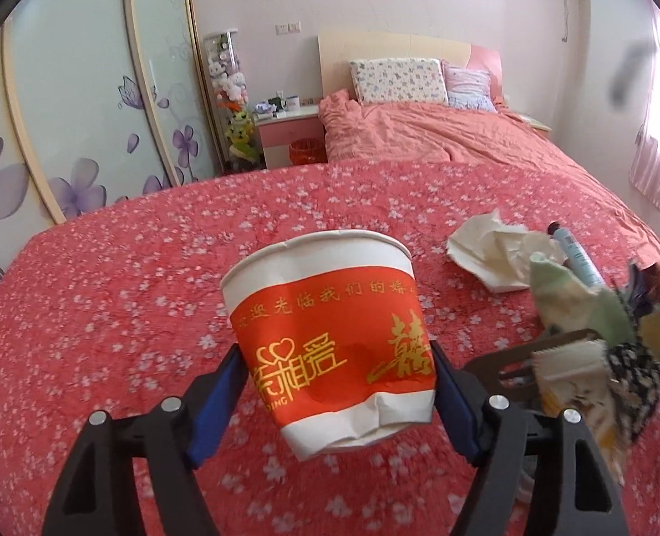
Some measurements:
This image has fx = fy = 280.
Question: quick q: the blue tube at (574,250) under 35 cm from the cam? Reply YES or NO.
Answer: YES

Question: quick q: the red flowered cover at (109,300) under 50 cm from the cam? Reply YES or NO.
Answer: YES

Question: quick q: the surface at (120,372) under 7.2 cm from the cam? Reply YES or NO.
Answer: NO

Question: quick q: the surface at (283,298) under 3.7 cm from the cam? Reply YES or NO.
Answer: NO

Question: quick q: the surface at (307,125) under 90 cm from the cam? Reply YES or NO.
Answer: NO

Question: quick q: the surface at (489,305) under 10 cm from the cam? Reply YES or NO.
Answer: NO

